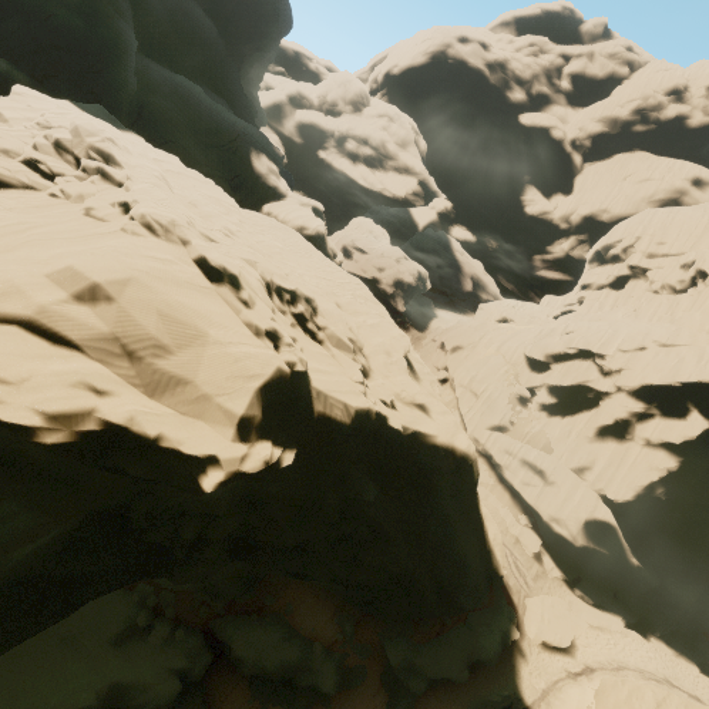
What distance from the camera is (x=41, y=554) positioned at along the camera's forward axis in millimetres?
9383

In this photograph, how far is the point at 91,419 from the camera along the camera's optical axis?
9.19m

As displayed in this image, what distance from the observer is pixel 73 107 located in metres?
24.1

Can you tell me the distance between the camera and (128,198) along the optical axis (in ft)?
48.8

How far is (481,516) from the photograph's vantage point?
2569 centimetres

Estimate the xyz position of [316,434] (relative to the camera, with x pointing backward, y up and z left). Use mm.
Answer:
(-15226, -2669, 1247)

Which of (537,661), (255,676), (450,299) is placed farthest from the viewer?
(450,299)

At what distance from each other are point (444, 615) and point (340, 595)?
17.1ft

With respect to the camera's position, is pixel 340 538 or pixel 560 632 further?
pixel 560 632

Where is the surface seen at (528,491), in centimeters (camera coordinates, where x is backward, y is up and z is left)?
(-3563, -1077, -1372)

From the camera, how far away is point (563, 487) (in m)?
34.6

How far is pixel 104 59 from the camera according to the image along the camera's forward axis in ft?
104

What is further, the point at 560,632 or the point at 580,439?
the point at 580,439

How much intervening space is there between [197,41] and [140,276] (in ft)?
148

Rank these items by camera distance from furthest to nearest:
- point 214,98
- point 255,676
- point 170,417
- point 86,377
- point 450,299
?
point 450,299 > point 214,98 > point 255,676 > point 170,417 > point 86,377

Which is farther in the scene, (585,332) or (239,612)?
(585,332)

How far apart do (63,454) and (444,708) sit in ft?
71.5

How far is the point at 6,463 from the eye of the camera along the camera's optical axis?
9.86 metres

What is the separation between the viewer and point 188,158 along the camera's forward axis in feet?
124

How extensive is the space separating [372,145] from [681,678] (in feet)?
254

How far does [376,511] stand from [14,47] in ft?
114

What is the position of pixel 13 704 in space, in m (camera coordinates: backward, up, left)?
(-15.05, -11.28, 11.00)

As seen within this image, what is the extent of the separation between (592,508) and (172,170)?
3613cm
